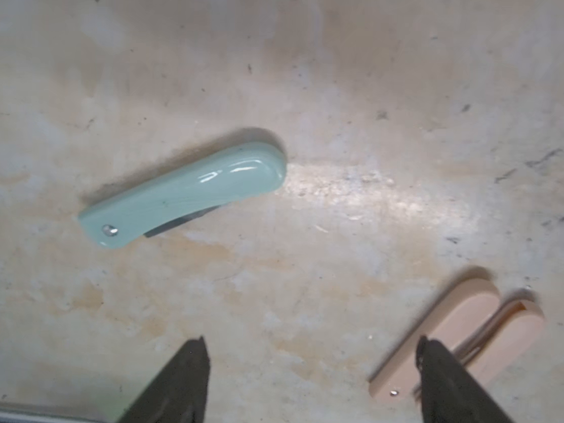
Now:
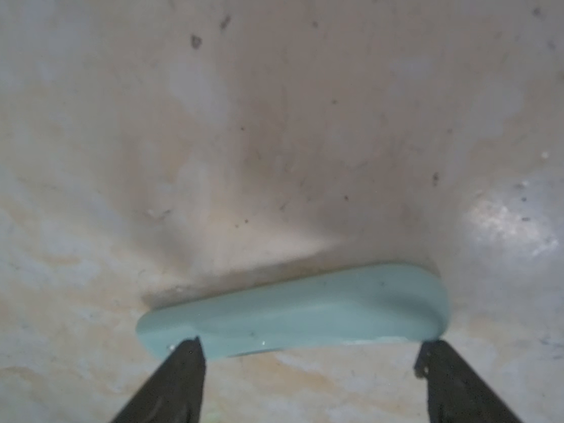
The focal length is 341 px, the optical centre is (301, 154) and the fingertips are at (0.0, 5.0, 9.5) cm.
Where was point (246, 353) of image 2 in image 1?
[161, 228]
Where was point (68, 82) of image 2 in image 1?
[17, 32]
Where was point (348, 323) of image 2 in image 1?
[227, 183]
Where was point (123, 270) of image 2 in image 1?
[63, 178]
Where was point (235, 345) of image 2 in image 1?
[153, 219]
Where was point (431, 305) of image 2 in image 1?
[273, 160]
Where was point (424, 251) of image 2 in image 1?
[258, 121]
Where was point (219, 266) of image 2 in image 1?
[132, 160]
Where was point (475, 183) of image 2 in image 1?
[271, 68]
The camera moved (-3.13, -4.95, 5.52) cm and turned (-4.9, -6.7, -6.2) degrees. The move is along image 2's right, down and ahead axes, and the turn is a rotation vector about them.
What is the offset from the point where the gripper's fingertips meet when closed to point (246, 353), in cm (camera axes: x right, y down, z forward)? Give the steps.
Match in image 1: (161, 228)
Lens distortion: small
Without the rotation = (161, 228) rotated by (4.9, 6.7, 6.2) degrees = (202, 183)
Disparity in y = 183 - 353 = -170 px
Pixels from centre = 183 - 154 = 29 px
Depth = (focal length * move down - pixels from centre * move ahead) / disparity = (341 * (-4.95) - 29 * 5.52) / (-170) = (-1687.95 - 160.08) / (-170) = -1848.03 / (-170) = 10.9 cm
Right of the camera ~ -1.8 cm
Down from the camera ~ 6.0 cm
Offset = (right, down, depth) - fingertips = (-1.8, 6.0, 10.9) - (0.0, 5.0, 9.5) = (-1.8, 1.0, 1.4) cm
If I closed now, would that point be between the fingertips? maybe
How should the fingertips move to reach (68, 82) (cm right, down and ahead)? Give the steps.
Match in image 1: (17, 32)
Lens distortion: small
Without the rotation = (17, 32) rotated by (4.9, 6.7, 6.2) degrees = (85, -17)
Disparity in y = -17 - 82 = -99 px
Pixels from centre = -17 - 154 = -171 px
Depth = (focal length * move down - pixels from centre * move ahead) / disparity = (341 * (-4.95) - (-171) * 5.52) / (-99) = (-1687.95 - (-943.92)) / (-99) = -744.03 / (-99) = 7.5 cm
Right of the camera = (x - centre x) * depth / focal length = (68 - 301) * 7.5 / 341 = -5.1 cm
Down from the camera = (y - centre y) * depth / focal length = (82 - 154) * 7.5 / 341 = -1.6 cm
Offset = (right, down, depth) - fingertips = (-5.1, -1.6, 7.5) - (0.0, 5.0, 9.5) = (-5.1, -6.6, -2.0) cm
If I closed now, would that point be between the fingertips? no
